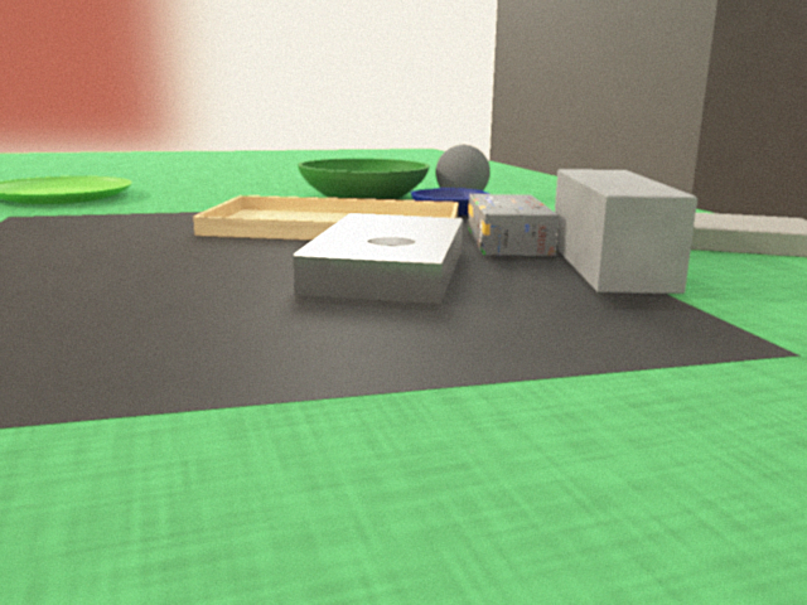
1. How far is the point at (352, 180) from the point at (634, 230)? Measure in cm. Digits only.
32.4
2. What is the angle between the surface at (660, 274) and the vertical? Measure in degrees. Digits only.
0
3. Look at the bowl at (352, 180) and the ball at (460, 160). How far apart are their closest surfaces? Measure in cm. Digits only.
0.7
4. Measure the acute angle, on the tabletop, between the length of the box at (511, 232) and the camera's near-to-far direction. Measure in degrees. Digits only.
2
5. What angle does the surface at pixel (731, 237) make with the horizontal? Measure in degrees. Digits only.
89
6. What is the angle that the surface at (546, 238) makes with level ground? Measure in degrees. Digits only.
90
